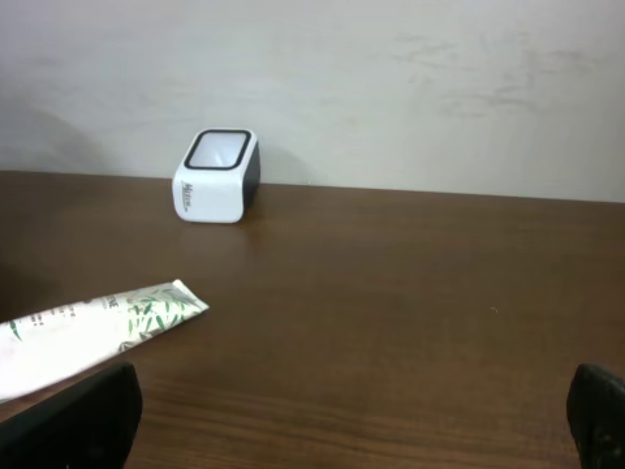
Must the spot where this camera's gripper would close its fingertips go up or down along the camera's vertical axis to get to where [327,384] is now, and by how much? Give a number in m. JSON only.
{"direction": "down", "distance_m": 0.076}

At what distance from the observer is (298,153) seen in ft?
2.051

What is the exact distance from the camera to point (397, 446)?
0.865 feet

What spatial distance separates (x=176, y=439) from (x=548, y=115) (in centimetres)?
54.5

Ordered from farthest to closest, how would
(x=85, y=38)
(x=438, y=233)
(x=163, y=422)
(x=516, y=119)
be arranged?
1. (x=85, y=38)
2. (x=516, y=119)
3. (x=438, y=233)
4. (x=163, y=422)

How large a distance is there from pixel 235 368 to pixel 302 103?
386mm

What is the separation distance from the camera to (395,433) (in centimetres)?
27.2

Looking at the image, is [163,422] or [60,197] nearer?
[163,422]

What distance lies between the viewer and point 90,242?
0.515 metres

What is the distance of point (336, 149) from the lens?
60.9cm

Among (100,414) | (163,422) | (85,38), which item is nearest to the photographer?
(100,414)

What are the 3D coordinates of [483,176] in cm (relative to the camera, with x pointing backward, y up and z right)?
(-58.0, 8.2, 24.3)

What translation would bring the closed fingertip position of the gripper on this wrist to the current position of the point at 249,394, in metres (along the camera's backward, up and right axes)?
(-0.213, -0.080, -0.052)

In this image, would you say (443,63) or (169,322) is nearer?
(169,322)

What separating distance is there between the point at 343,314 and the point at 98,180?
0.505 metres

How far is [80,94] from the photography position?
2.156 feet

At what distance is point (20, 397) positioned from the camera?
1.035 ft

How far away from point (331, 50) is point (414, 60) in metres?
0.108

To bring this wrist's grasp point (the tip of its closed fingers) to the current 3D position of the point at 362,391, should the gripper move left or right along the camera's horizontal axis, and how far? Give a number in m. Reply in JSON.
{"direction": "right", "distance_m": 0.029}

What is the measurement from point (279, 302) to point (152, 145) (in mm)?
400

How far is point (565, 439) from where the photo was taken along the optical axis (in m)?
0.259

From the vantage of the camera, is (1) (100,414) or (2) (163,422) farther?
(2) (163,422)

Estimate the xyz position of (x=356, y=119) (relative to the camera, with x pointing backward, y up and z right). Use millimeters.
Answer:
(-582, 160, 62)

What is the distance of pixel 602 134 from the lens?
0.519 m

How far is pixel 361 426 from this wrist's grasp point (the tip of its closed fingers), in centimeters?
20.7

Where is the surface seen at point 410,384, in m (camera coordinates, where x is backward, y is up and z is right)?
(-0.305, -0.110, 0.073)

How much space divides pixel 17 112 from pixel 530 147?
2.536 ft
